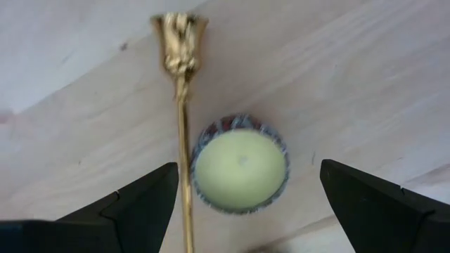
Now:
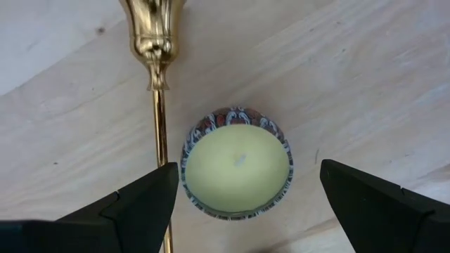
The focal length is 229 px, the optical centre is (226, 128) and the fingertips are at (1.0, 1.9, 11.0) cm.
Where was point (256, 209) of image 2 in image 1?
[257, 205]
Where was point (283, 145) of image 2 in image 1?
[280, 149]
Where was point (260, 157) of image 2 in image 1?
[260, 159]
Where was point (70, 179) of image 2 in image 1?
[92, 176]
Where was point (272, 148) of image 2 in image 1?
[270, 151]
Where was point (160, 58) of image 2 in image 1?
[185, 73]
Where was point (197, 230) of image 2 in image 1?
[205, 224]
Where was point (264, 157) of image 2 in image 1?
[264, 159]
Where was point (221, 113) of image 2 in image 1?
[228, 119]
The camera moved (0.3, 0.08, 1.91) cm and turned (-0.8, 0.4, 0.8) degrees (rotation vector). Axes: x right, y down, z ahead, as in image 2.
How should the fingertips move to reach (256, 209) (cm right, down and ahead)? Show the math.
Same point in image 1: (257, 205)
Lens distortion: small
Without the rotation = (257, 205) rotated by (0.8, -0.4, -0.8) degrees = (256, 201)
Parallax in y = 201 - 209 = -8 px, too small to triangulate
Estimated depth ~ 12.7 cm
Right of the camera = (x - centre x) * depth / focal length = (256 - 226) * 12.7 / 229 = 1.7 cm
Down from the camera = (y - centre y) * depth / focal length = (209 - 128) * 12.7 / 229 = 4.5 cm
From the fingertips = (right, down, depth) - fingertips = (1.7, 4.5, 12.7) - (1.0, 1.9, 11.0) = (0.7, 2.6, 1.7) cm
Between the fingers? no
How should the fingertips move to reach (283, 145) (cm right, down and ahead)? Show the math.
Same point in image 1: (280, 149)
Lens distortion: small
Without the rotation = (280, 149) rotated by (0.8, -0.4, -0.8) degrees = (279, 145)
Parallax in x = 279 - 283 = -4 px, too small to triangulate
Estimated depth ~ 11.8 cm
Right of the camera = (x - centre x) * depth / focal length = (283 - 226) * 11.8 / 229 = 2.9 cm
Down from the camera = (y - centre y) * depth / focal length = (145 - 128) * 11.8 / 229 = 0.9 cm
From the fingertips = (right, down, depth) - fingertips = (2.9, 0.9, 11.8) - (1.0, 1.9, 11.0) = (1.9, -1.0, 0.8) cm
Between the fingers? maybe
